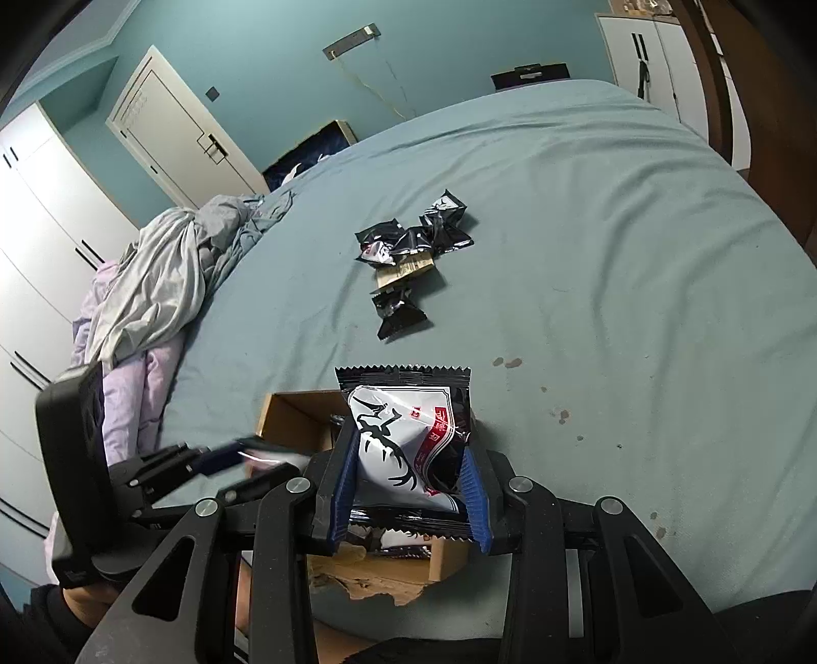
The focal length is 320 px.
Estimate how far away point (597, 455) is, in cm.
19.5
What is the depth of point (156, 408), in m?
0.52
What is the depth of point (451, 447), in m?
0.10
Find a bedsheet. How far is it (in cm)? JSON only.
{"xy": [628, 310], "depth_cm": 23.5}
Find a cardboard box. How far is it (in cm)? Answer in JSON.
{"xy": [293, 420], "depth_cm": 28.8}
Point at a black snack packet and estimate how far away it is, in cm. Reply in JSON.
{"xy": [398, 312], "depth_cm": 32.7}
